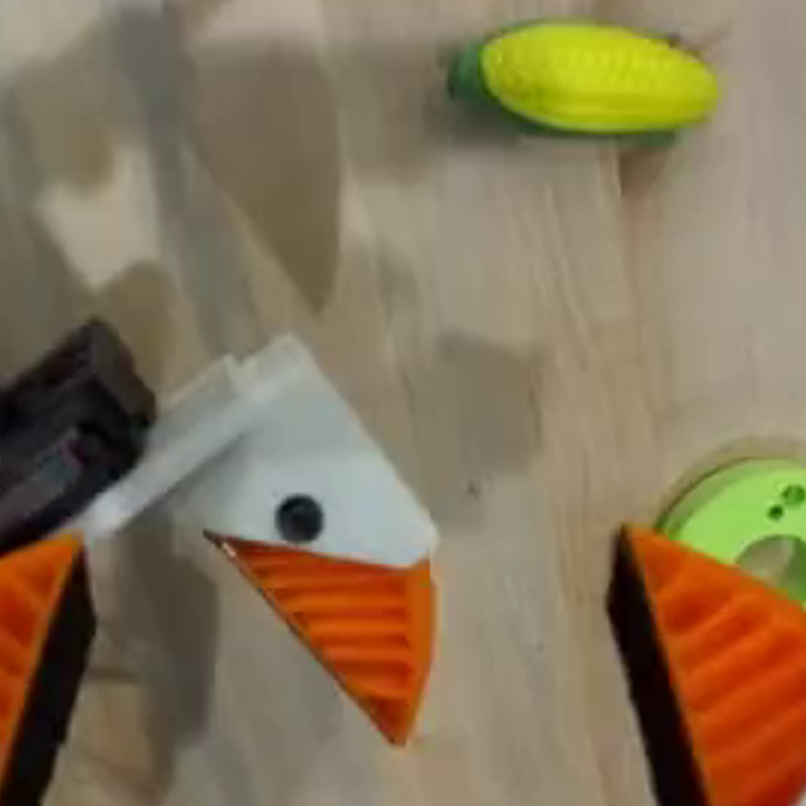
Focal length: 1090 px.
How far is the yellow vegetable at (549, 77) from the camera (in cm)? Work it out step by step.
Actual size ≈ 9.0 cm
Opposite edges: (449, 71), (717, 87)
Size in pixels = √((717 - 449)² + (87 - 71)²) = 268 px
Depth = focal length × actual size / size in pixels = 1090 × 9.0 / 268 = 36.6 cm
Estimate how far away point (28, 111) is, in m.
0.362
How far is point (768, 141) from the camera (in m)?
0.389
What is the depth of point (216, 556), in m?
0.425
